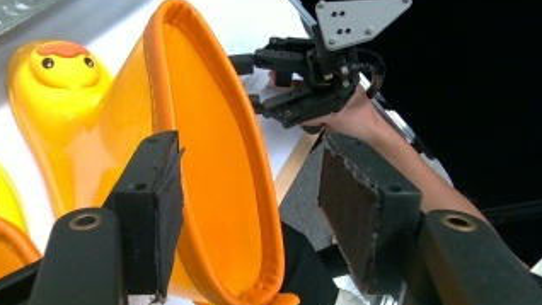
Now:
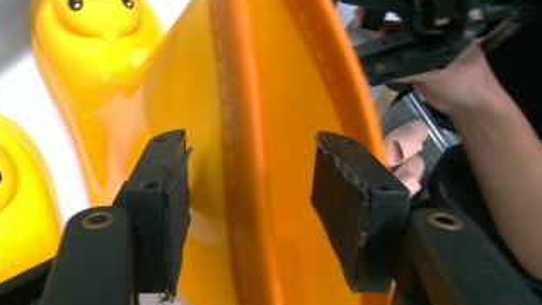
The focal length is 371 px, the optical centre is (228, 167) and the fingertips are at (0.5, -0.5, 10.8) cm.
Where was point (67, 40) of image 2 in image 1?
[40, 90]
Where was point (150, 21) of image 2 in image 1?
[106, 77]
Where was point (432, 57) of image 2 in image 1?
[325, 102]
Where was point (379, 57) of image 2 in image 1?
[288, 105]
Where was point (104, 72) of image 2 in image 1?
[70, 114]
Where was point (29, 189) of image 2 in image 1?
[7, 206]
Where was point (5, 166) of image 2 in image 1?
out of view
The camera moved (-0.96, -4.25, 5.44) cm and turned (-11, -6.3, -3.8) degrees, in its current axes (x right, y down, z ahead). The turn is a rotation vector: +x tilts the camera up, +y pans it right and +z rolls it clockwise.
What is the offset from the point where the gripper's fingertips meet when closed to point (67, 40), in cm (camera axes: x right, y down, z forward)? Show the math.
Match in image 1: (40, 90)
Lens distortion: small
Corrected for the turn = (40, 90) rotated by (11, 6.3, 3.8) degrees = (87, 6)
Shift in y = 6 - 40 = -34 px
Pixels from centre = 6 - 167 = -161 px
Depth = (focal length * move down - pixels from centre * move ahead) / shift = (371 * (-4.25) - (-161) * 5.44) / (-34) = (-1576.75 - (-875.84)) / (-34) = -700.91 / (-34) = 20.6 cm
Right of the camera: about -9.1 cm
Down from the camera: about -7.2 cm
From the fingertips = (right, down, depth) - fingertips = (-9.1, -7.2, 20.6) - (0.5, -0.5, 10.8) = (-9.6, -6.7, 9.8) cm
Would closing now pinch that exact spot? no
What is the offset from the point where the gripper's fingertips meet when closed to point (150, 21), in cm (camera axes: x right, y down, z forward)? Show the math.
Match in image 1: (106, 77)
Lens distortion: small
Corrected for the turn = (106, 77) rotated by (11, 6.3, 3.8) degrees = (152, -6)
Shift in y = -6 - 21 = -27 px
Pixels from centre = -6 - 167 = -173 px
Depth = (focal length * move down - pixels from centre * move ahead) / shift = (371 * (-4.25) - (-173) * 5.44) / (-27) = (-1576.75 - (-941.12)) / (-27) = -635.63 / (-27) = 23.5 cm
Right of the camera = (x - centre x) * depth / focal length = (150 - 228) * 23.5 / 371 = -4.9 cm
Down from the camera = (y - centre y) * depth / focal length = (21 - 167) * 23.5 / 371 = -9.2 cm
From the fingertips = (right, down, depth) - fingertips = (-4.9, -9.2, 23.5) - (0.5, -0.5, 10.8) = (-5.4, -8.7, 12.7) cm
Would closing now pinch that exact spot? no
